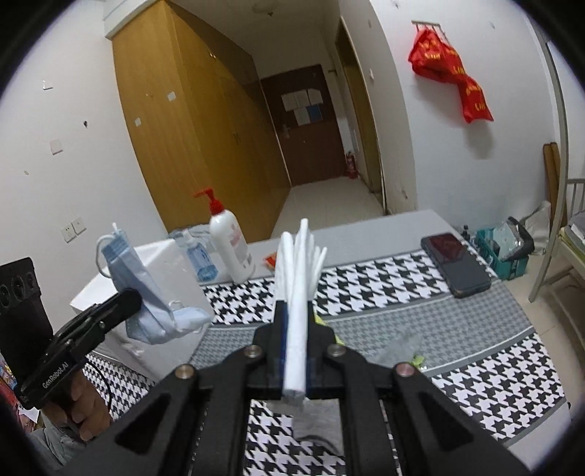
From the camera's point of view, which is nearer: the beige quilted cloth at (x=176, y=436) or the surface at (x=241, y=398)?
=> Not in the image.
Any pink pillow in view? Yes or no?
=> No.
